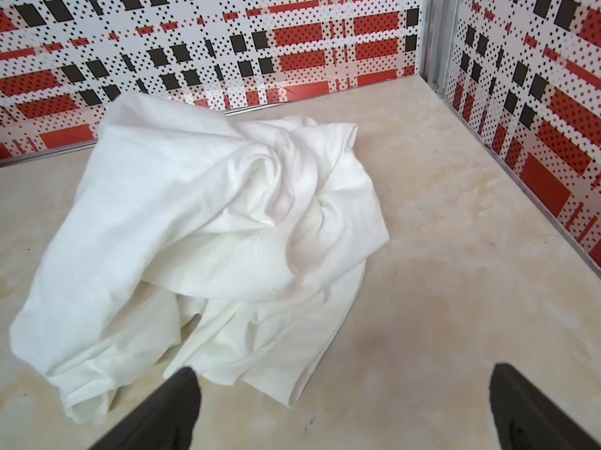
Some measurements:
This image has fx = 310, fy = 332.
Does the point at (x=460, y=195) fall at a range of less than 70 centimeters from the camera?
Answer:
yes
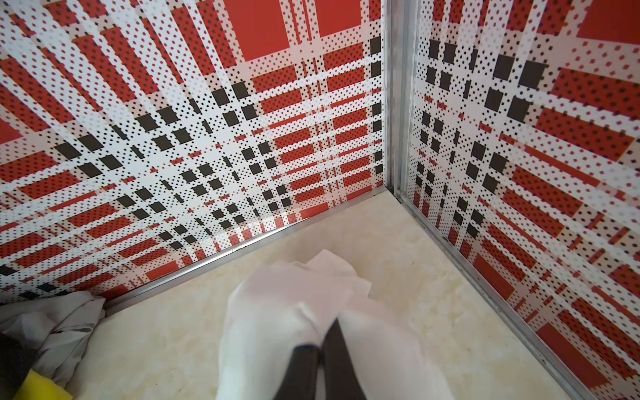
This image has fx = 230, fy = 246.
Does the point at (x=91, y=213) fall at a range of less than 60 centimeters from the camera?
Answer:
yes
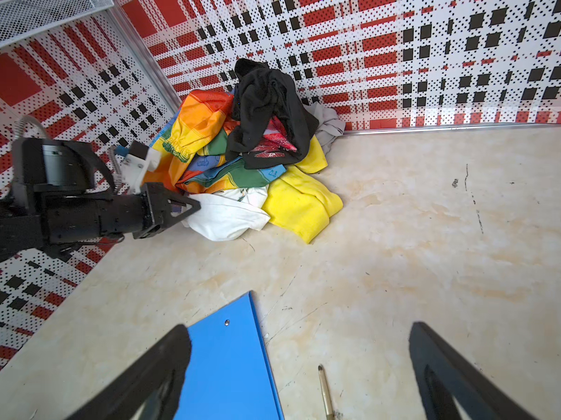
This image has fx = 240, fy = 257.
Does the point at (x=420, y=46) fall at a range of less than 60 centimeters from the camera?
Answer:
yes
